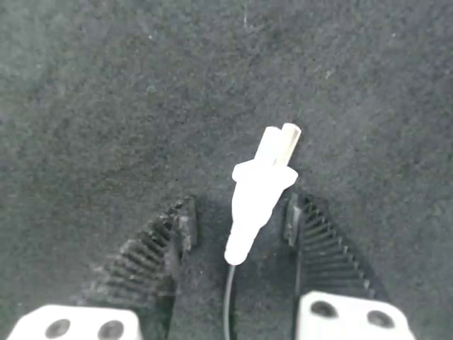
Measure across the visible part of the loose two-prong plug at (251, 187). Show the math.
Actual span: about 1.8 cm
Edges: (232, 175), (276, 203)
Span in the image = sqrt((276 - 232)^2 + (203 - 175)^2) = 52 px
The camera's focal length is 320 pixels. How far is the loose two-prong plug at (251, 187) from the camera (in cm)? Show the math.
Distance = focal length * actual span / span in the image = 320 * 1.8 / 52 = 11.1 cm
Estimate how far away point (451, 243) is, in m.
0.127
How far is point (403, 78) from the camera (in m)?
0.108
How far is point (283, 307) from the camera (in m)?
0.134
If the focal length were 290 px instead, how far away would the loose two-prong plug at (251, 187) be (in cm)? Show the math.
Distance = focal length * actual span / span in the image = 290 * 1.8 / 52 = 10.0 cm
